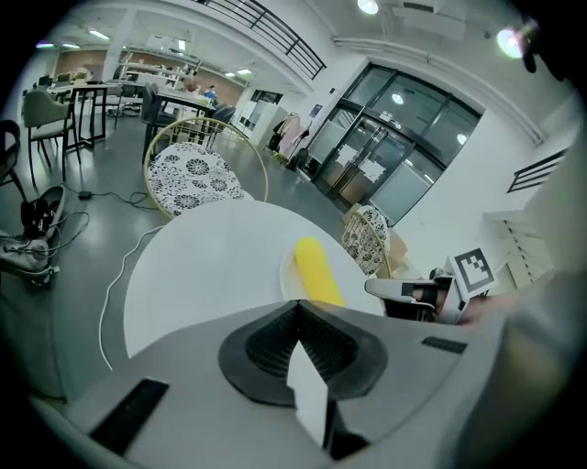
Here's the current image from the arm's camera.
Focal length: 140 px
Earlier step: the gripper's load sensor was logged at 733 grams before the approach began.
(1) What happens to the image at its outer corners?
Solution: The corners go dark, as the wide-angle lens gives a rounded view with black edges.
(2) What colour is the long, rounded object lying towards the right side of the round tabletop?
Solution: It is yellow.
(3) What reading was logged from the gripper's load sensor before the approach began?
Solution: The load sensor was logged at 733 grams.
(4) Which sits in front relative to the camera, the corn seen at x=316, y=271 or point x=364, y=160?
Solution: corn seen at x=316, y=271
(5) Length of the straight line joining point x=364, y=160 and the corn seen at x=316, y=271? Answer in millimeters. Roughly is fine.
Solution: 3879
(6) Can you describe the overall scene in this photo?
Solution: A gripper is held over a round white table with a yellow object on it, and a chair with a patterned cushion stands on the far side. Behind it is a large indoor space with a grey floor, more tables and chairs, and glass doors set in a white wall.
